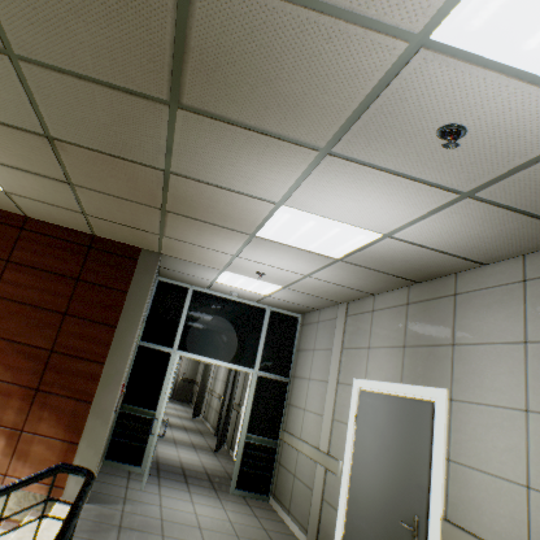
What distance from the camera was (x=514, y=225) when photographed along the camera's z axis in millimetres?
3149

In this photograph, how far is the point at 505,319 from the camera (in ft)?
12.2

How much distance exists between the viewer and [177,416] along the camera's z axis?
53.6 ft

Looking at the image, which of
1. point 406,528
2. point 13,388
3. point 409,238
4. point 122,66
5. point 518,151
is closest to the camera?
point 122,66

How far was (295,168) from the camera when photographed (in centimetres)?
291

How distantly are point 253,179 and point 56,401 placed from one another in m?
4.27

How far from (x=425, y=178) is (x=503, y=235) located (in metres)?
1.03

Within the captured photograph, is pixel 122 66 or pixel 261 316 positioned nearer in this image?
pixel 122 66

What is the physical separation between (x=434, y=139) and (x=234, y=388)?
11.1 meters

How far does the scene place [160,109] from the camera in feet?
8.14

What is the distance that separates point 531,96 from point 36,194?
15.7 ft

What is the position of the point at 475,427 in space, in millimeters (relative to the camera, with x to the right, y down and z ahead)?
(1655, 1248, 3804)

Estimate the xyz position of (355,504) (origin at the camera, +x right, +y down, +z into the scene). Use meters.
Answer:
(0.92, 2.61, 5.26)

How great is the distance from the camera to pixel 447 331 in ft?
14.4

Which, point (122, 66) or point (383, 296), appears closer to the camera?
point (122, 66)

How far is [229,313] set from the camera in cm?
832

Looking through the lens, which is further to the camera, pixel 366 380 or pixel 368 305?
pixel 368 305

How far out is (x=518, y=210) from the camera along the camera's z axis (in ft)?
9.72

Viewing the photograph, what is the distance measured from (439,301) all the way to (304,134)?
284 cm

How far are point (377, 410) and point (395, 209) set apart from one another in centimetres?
287

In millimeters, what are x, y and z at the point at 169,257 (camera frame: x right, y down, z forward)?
(-1575, -220, 6326)

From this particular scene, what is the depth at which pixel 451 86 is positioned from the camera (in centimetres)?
191

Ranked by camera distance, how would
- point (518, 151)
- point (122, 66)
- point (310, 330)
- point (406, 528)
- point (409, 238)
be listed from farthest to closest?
point (310, 330) → point (406, 528) → point (409, 238) → point (518, 151) → point (122, 66)
